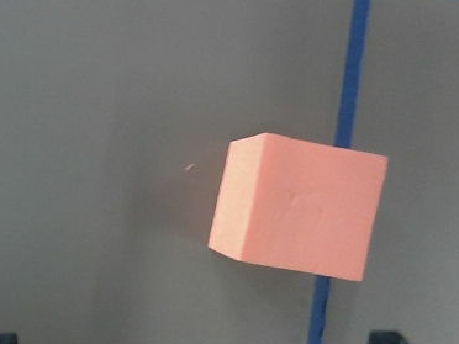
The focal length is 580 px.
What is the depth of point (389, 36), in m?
0.328
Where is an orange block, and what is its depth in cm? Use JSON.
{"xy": [296, 205], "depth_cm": 26.5}
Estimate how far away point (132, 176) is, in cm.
31.7
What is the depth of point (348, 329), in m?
0.336
